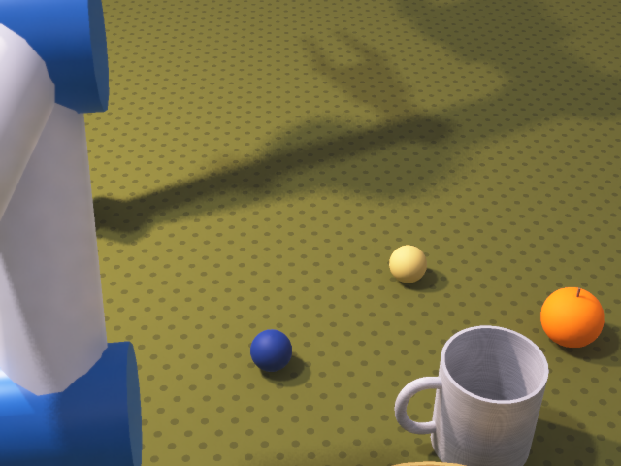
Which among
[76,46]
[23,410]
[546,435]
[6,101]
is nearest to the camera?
[6,101]

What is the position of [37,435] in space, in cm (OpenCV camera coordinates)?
(-16.0, 11.9, 52.9)

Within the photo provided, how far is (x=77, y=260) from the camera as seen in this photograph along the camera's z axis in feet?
1.743

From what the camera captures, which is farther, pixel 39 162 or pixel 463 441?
pixel 463 441

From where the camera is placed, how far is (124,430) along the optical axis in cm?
53.4

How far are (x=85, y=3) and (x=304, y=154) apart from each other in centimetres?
67.8

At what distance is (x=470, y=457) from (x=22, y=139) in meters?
0.465

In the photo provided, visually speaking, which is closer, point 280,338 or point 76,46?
point 76,46

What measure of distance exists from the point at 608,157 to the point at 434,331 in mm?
409

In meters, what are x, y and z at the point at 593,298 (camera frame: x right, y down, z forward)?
(0.272, 0.063, 0.868)

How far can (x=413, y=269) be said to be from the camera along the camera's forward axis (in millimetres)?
936

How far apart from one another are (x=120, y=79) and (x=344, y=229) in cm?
47.2

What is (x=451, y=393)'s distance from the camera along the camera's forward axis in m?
0.726

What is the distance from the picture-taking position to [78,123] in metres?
0.527

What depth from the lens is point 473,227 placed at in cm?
103.8

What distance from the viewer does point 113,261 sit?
986 mm

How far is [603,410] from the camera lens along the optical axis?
82.5 centimetres
